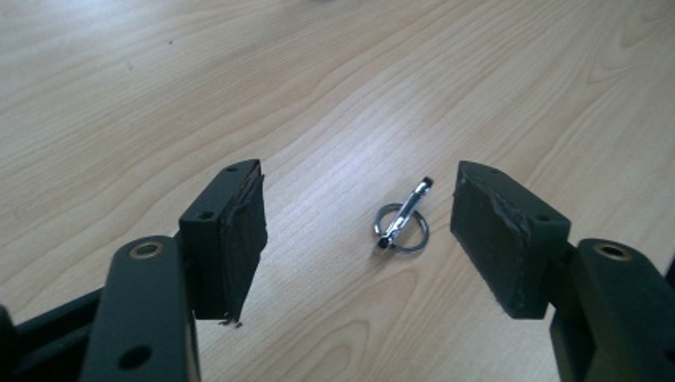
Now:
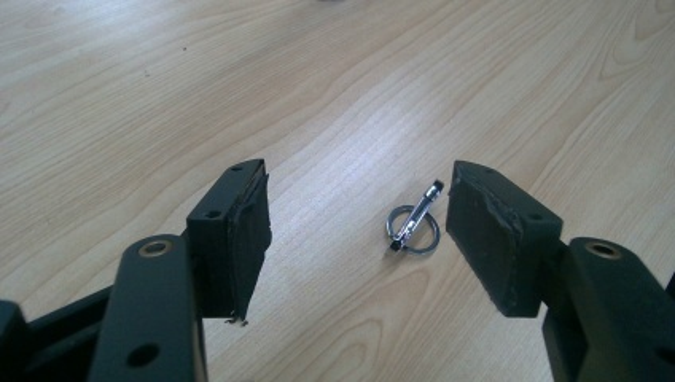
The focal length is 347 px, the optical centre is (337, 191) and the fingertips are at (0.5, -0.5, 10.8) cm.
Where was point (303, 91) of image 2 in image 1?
[291, 87]
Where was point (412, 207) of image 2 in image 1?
[401, 205]
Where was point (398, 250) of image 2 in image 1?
[386, 248]
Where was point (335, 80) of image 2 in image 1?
[324, 77]
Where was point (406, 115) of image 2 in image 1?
[396, 113]
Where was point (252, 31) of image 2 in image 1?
[241, 26]
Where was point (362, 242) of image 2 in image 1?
[349, 240]
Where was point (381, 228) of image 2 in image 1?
[368, 226]
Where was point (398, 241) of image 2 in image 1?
[386, 239]
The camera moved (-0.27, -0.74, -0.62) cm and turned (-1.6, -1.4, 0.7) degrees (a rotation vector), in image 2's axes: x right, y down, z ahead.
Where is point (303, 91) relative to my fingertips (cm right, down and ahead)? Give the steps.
Same point in image 1: (291, 87)
Lens distortion: small
Without the rotation = (291, 87) rotated by (1.6, 1.4, -0.7) degrees = (298, 77)
Parallax in y = 77 − 91 = -14 px
Pixels from centre = 77 − 191 = -114 px
Depth = (focal length × move down − pixels from centre × move ahead) / parallax = (347 × (-0.74) − (-114) × (-0.62)) / (-14) = (-256.78 − 70.68) / (-14) = -327.46 / (-14) = 23.4 cm
Right of the camera = (x − centre x) × depth / focal length = (303 − 337) × 23.4 / 347 = -2.3 cm
Down from the camera = (y − centre y) × depth / focal length = (91 − 191) × 23.4 / 347 = -6.7 cm
Offset = (right, down, depth) − fingertips = (-2.3, -6.7, 23.4) − (0.5, -0.5, 10.8) = (-2.8, -6.2, 12.6) cm
Between the fingers? no
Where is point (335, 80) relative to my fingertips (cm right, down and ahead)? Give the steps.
Same point in image 1: (324, 77)
Lens distortion: small
Without the rotation = (324, 77) rotated by (1.6, 1.4, -0.7) degrees = (331, 66)
Parallax in y = 66 − 80 = -14 px
Pixels from centre = 66 − 191 = -125 px
Depth = (focal length × move down − pixels from centre × move ahead) / parallax = (347 × (-0.74) − (-125) × (-0.62)) / (-14) = (-256.78 − 77.5) / (-14) = -334.28 / (-14) = 23.9 cm
Right of the camera = (x − centre x) × depth / focal length = (335 − 337) × 23.9 / 347 = -0.1 cm
Down from the camera = (y − centre y) × depth / focal length = (80 − 191) × 23.9 / 347 = -7.6 cm
Offset = (right, down, depth) − fingertips = (-0.1, -7.6, 23.9) − (0.5, -0.5, 10.8) = (-0.6, -7.1, 13.1) cm
Between the fingers? no
